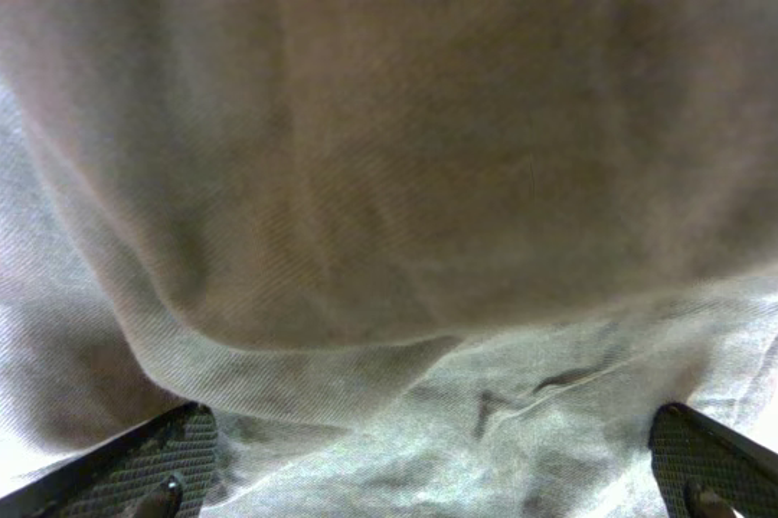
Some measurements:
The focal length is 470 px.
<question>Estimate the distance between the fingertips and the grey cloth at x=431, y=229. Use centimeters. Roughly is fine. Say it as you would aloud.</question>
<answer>Five centimetres.</answer>
